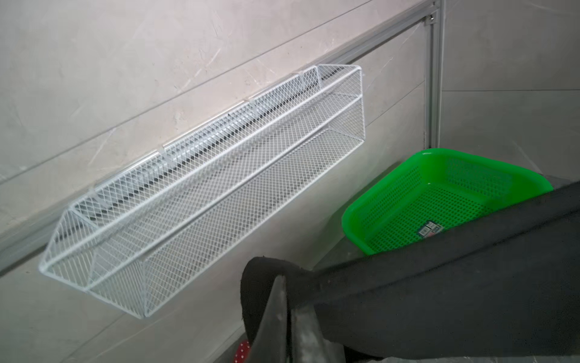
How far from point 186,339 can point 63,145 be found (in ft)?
1.343

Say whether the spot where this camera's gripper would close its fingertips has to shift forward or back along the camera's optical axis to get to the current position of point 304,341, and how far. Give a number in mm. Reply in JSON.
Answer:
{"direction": "back", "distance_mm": 33}

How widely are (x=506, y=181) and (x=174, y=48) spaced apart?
68.7 cm

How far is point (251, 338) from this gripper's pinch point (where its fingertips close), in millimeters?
60

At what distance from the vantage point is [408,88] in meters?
0.588

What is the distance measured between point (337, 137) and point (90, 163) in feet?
1.310

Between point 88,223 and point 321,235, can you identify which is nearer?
point 88,223

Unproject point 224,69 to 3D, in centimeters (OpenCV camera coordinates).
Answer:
(-10.4, -15.6, 32.6)

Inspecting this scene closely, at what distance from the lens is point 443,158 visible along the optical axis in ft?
1.792

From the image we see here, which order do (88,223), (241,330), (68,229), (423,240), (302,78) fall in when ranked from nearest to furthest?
1. (423,240)
2. (68,229)
3. (88,223)
4. (302,78)
5. (241,330)

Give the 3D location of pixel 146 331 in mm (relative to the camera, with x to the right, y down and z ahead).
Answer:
(-271, 279, 384)

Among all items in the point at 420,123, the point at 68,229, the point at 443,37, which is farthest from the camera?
the point at 420,123

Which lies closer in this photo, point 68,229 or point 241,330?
point 68,229

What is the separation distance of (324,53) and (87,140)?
0.413m

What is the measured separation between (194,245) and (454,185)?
644 millimetres

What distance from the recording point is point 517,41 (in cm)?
45.9

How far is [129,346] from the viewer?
375mm

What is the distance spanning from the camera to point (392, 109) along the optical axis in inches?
22.70

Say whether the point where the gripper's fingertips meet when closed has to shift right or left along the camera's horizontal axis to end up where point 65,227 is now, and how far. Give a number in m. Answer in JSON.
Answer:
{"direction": "left", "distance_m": 0.259}

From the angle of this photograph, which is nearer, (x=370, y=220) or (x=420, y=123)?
(x=370, y=220)

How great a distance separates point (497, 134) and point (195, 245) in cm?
80.8

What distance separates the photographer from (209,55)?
1.018ft

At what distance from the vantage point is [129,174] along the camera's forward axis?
28.3cm

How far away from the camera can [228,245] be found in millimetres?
300

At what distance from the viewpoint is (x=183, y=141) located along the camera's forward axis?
1.010ft

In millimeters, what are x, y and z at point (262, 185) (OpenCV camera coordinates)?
(-52, 21, 390)

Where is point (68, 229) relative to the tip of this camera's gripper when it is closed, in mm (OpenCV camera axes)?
(-259, 11, 141)
